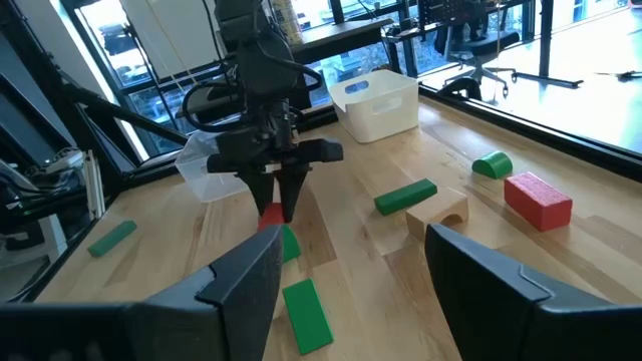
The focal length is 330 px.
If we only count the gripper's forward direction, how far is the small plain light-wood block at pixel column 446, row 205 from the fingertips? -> 21.5 centimeters
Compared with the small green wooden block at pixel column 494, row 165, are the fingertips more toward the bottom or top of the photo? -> Bottom
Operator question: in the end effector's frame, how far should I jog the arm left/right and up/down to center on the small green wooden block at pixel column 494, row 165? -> Right by 19.7 centimeters; down by 6.9 centimeters
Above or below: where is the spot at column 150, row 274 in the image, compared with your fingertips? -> Below
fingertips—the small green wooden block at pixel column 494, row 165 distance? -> 35.8 centimeters
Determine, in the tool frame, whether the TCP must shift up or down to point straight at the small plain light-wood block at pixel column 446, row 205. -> Down
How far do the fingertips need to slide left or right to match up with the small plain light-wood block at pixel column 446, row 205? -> Right by 11.4 centimeters
